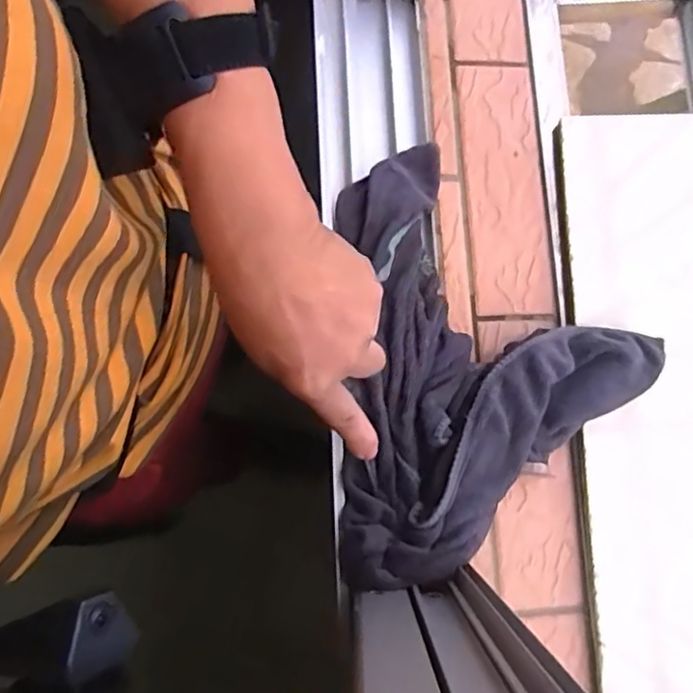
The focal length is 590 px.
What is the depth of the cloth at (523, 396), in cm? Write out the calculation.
Endpoints: (431, 141), (431, 581)
Physical span ≈ 28.6 cm
Apparent span = 581 − 141 = 440 px
Distance = focal length × physical span ÷ apparent span = 590 × 28.6 ÷ 440 = 38.4 cm
